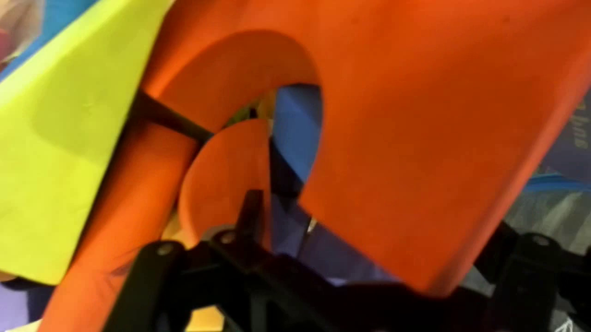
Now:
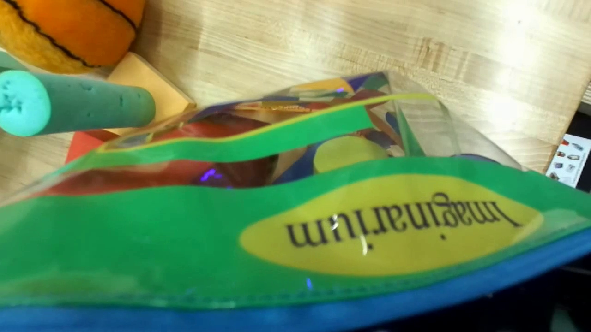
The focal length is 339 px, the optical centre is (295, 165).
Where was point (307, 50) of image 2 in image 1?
out of view
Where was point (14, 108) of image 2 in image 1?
out of view
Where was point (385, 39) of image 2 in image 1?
out of view
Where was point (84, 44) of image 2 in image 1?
out of view
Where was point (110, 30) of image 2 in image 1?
out of view
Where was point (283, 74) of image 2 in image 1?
out of view
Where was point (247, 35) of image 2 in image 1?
out of view
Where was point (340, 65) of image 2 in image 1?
out of view
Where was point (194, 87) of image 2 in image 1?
out of view
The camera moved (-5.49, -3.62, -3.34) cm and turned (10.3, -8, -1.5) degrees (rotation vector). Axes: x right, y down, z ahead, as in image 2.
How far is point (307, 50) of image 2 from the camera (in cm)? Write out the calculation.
Same point in image 1: out of view, so can't triangulate
Depth ~ 32.3 cm
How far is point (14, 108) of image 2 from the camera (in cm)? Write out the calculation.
Same point in image 1: out of view, so can't triangulate
Depth ~ 19.5 cm
